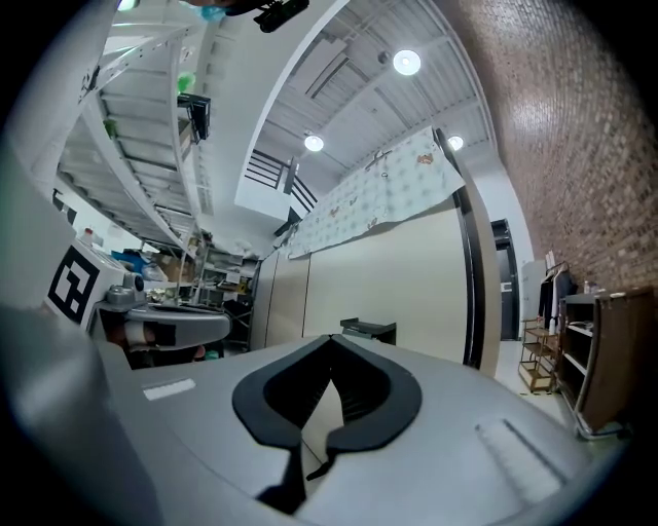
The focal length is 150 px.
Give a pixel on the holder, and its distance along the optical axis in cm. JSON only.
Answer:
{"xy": [368, 330], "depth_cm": 43.9}

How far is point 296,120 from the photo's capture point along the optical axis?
3708mm

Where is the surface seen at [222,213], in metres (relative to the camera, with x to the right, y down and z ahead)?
(-2.244, -0.949, 2.771)

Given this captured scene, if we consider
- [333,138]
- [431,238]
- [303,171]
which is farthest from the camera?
[303,171]

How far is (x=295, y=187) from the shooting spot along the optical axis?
136.45 inches

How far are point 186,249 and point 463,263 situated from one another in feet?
7.918

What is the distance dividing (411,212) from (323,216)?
0.637 meters

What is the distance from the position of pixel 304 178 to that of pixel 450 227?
216.10 inches

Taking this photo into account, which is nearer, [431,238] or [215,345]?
[431,238]

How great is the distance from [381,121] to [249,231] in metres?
4.763

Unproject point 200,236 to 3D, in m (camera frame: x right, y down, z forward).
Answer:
(-2.292, -0.390, 2.259)

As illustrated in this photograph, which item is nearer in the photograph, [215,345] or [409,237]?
[409,237]

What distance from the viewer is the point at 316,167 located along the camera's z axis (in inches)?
210.76

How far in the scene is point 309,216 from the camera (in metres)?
1.218

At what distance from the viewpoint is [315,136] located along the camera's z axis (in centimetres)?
363.3

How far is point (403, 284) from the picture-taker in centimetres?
48.8

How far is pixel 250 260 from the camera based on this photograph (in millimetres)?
3361

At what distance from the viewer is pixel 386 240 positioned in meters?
0.587
